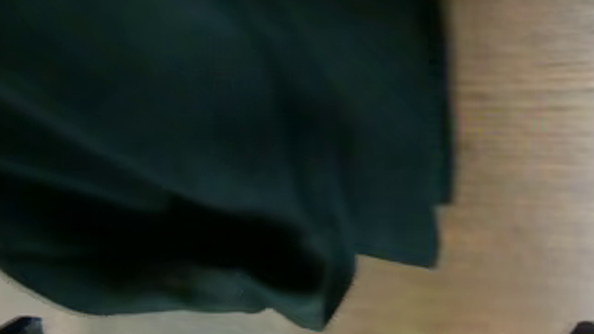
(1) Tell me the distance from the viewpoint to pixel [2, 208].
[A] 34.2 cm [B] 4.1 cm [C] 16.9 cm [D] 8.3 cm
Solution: [C] 16.9 cm
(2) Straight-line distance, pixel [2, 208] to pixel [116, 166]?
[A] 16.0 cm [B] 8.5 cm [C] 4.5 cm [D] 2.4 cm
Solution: [C] 4.5 cm
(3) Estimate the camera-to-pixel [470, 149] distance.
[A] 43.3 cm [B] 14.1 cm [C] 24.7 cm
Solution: [B] 14.1 cm
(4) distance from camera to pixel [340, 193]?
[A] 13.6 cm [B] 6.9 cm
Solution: [A] 13.6 cm
